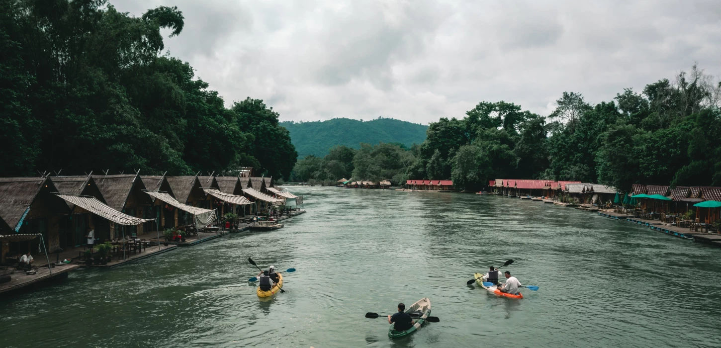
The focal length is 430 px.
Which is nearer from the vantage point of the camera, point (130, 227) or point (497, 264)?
point (497, 264)

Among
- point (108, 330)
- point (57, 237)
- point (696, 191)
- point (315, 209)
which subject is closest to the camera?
point (108, 330)

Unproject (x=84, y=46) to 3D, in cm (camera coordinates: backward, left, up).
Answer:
(-3566, 2294, 1057)

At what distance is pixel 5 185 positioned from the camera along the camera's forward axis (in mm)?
19266

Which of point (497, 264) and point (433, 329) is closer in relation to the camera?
point (433, 329)

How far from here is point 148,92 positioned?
135 feet

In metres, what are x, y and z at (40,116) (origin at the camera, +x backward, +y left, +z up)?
(-31.33, 23.39, 4.23)

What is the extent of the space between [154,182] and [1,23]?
14.4 meters

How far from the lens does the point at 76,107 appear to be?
1268 inches

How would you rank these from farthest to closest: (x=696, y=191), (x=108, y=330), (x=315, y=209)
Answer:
(x=315, y=209) > (x=696, y=191) > (x=108, y=330)

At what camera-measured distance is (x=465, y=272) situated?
22547 mm

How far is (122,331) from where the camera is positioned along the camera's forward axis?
45.8 ft

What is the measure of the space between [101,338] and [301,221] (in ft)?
107

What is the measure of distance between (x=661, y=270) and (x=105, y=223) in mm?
31789

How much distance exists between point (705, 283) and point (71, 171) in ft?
138

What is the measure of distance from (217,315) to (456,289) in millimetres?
10311

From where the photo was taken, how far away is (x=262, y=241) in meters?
32.2

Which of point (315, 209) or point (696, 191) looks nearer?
point (696, 191)

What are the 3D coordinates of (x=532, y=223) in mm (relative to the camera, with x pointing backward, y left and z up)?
(-44625, -17888, -5203)

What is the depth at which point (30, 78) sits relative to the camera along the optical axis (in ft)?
96.2

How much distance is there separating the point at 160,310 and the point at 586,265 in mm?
21845

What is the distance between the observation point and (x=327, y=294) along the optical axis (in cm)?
1847

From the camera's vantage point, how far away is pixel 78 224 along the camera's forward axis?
962 inches
